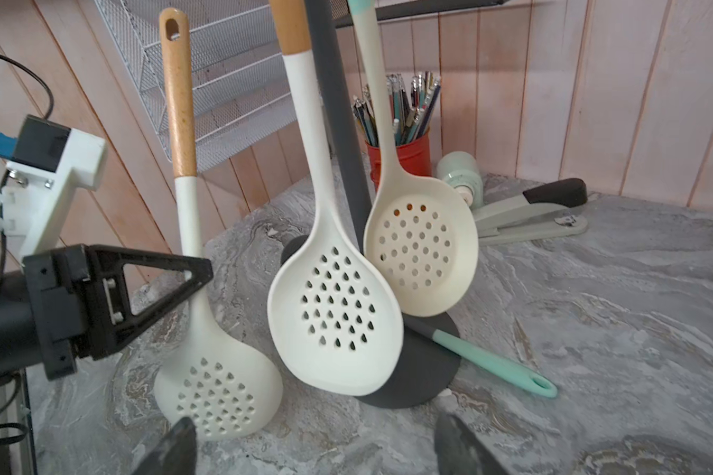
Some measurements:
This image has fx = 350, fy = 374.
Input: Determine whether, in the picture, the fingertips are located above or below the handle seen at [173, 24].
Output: below
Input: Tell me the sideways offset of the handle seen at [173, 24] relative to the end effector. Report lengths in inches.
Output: left by 4.6 in
